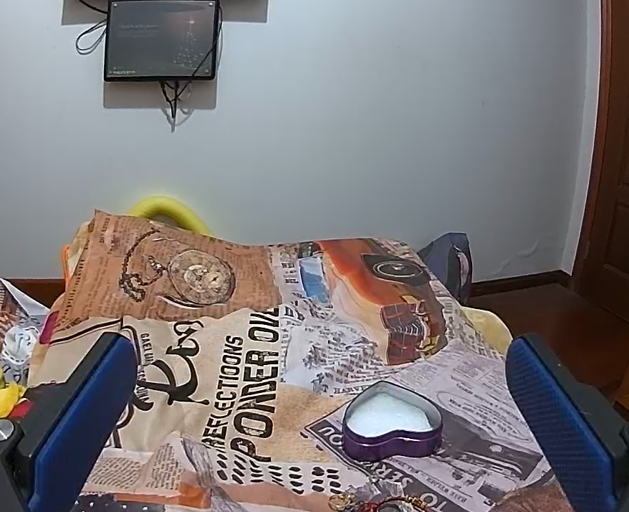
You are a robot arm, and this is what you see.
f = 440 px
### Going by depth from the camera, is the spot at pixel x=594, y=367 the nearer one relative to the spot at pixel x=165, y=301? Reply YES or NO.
NO

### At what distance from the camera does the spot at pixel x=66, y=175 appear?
approximately 140cm

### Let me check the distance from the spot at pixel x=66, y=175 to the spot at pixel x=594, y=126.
approximately 244cm

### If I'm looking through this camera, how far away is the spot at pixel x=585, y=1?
approximately 171cm

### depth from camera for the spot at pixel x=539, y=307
approximately 200cm

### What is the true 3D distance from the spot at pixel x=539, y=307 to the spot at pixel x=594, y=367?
approximately 53cm

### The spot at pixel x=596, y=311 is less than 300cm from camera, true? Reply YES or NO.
YES

